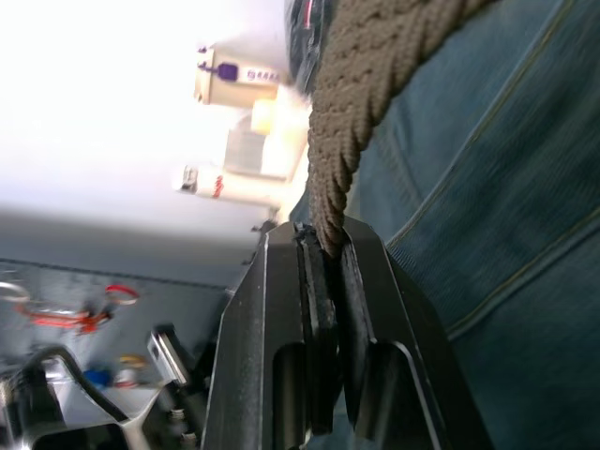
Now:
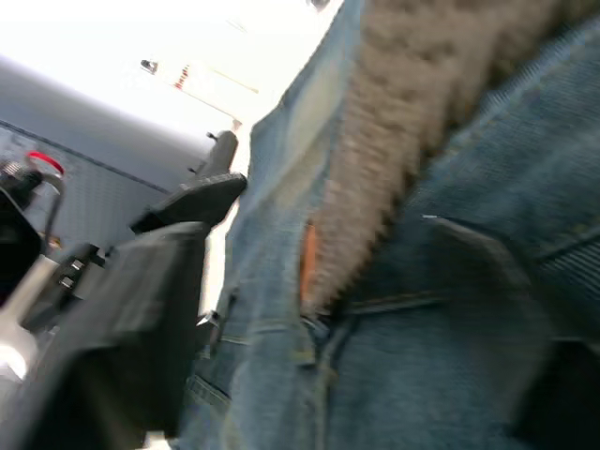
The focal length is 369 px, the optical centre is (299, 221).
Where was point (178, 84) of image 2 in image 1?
[214, 195]
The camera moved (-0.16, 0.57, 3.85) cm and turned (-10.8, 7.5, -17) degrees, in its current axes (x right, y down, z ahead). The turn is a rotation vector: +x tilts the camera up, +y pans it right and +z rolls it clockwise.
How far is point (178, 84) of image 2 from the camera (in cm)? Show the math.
Same point in image 1: (214, 195)
Lens distortion: small
With the camera's turn undone = (214, 195) rotated by (10.8, -7.5, 17) degrees = (181, 88)
Parallax in y = 88 - 84 = 4 px, too small to triangulate
Estimated depth ≈ 75.1 cm
